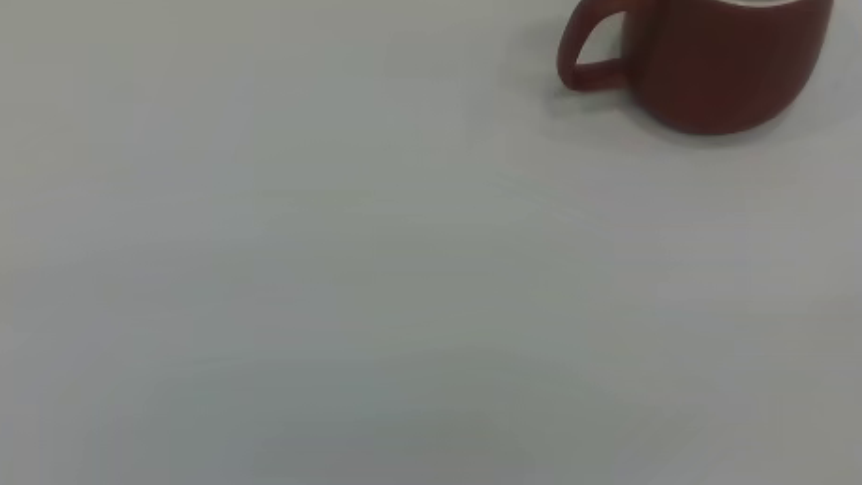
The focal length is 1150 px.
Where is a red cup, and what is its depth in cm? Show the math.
Position in the image: (725, 8)
Edge pixels: (566, 29), (825, 29)
Size in pixels = 825 - 566 = 259 px
Physical size ≈ 11.5 cm
Depth = focal length * physical size / size in pixels = 1150 * 11.5 / 259 = 51.1 cm
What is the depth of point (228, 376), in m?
0.528
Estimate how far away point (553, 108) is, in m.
0.586
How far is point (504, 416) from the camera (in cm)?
51.4
